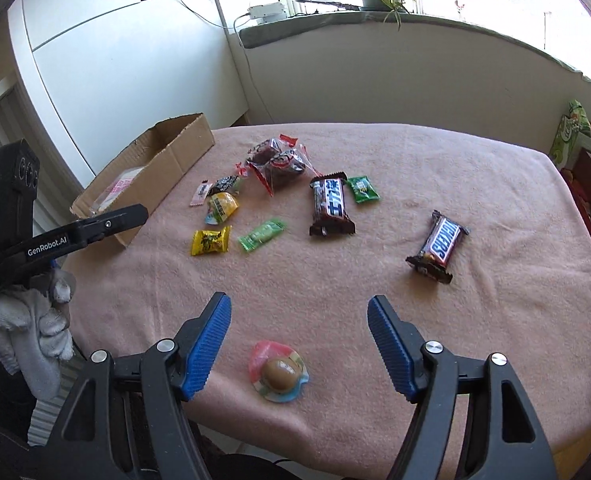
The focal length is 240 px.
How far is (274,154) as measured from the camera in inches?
11.36

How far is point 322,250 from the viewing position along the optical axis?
0.213 m

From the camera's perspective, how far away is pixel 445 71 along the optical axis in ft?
1.559

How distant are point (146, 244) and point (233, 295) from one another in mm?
153

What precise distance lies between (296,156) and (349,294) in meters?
0.166

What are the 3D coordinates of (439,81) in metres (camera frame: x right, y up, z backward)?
(0.419, 0.458, -0.507)

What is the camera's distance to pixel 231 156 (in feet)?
1.150

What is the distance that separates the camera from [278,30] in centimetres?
54.6

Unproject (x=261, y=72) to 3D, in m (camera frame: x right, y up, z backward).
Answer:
(-0.115, 0.562, -0.676)

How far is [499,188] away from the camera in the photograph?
209 mm

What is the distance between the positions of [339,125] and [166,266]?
316mm

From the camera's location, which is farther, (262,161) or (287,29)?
(287,29)

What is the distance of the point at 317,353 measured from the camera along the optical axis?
0.515 feet

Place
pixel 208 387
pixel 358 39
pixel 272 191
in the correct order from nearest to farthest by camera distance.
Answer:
1. pixel 208 387
2. pixel 272 191
3. pixel 358 39

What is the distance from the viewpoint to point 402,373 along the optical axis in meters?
0.067

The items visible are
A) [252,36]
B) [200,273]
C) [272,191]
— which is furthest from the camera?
[252,36]

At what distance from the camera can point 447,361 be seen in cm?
6.2

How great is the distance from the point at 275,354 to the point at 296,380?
0.082 ft

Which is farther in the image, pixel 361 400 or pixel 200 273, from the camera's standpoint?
pixel 200 273

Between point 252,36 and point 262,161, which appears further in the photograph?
point 252,36

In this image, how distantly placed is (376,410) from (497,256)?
166mm

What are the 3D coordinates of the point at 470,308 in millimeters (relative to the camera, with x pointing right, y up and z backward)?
(132, -53, -145)

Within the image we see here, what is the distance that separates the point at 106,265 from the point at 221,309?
0.272m
